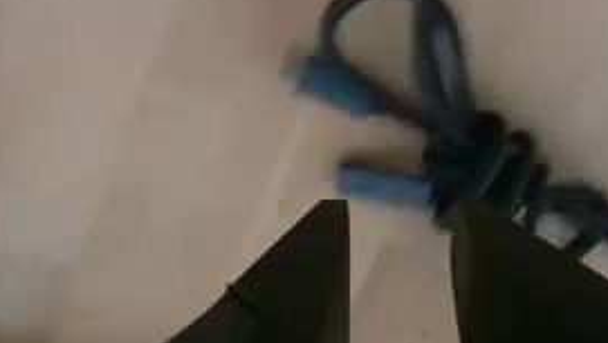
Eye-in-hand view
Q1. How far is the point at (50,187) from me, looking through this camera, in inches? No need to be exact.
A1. Approx. 10 inches

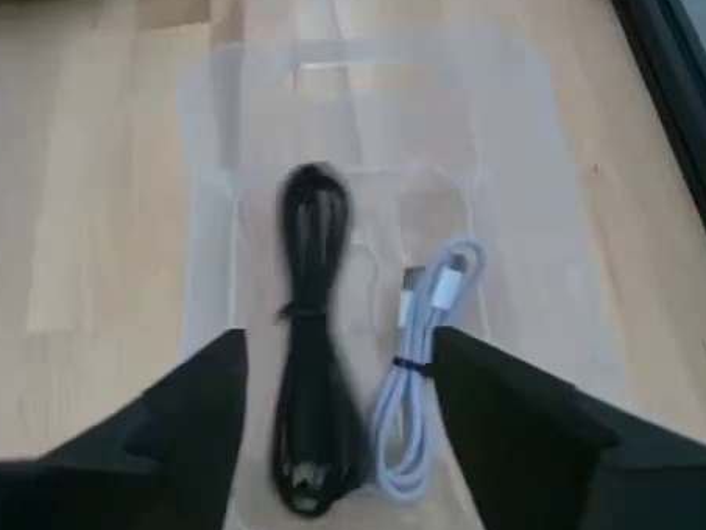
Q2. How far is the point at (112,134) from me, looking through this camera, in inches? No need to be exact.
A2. Approx. 10 inches

